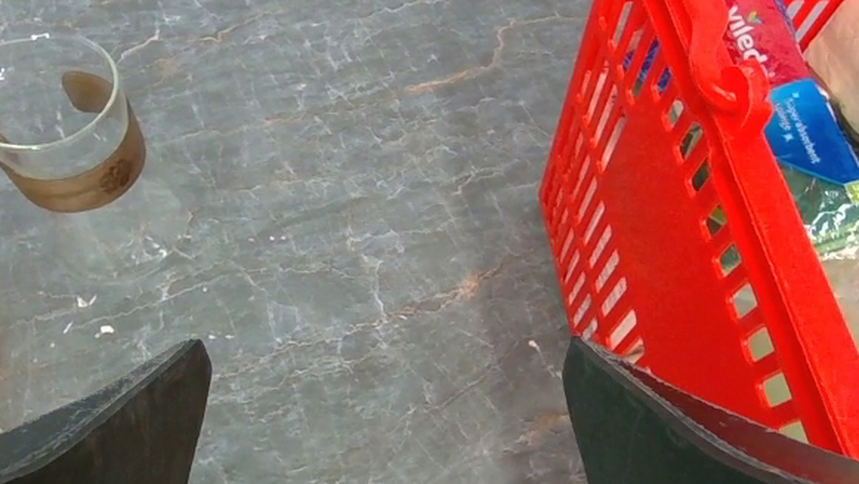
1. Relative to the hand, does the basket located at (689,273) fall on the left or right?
Right.
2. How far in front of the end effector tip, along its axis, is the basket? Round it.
Roughly 7 cm.
